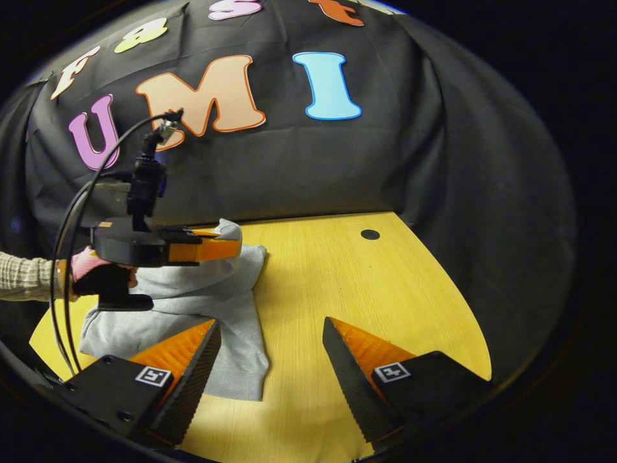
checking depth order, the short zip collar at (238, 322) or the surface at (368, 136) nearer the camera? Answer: The short zip collar at (238, 322).
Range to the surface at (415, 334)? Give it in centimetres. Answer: Maybe 28.9 centimetres.
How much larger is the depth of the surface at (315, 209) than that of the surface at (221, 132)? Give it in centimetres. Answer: by 18.1 centimetres
